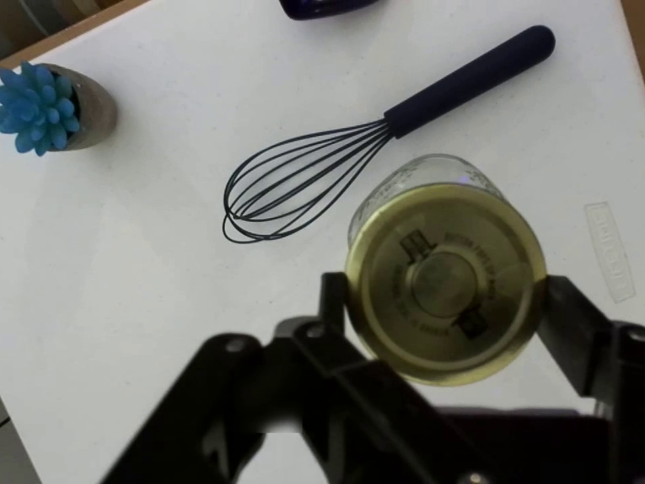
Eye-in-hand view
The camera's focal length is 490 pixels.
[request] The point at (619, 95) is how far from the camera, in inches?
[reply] 13.0 in
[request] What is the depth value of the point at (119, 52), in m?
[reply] 0.409 m
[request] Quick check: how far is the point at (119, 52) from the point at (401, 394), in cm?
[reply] 40.7 cm
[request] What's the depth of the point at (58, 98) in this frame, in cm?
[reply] 35.9 cm
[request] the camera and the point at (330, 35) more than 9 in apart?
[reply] Yes
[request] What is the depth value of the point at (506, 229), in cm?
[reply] 15.4 cm
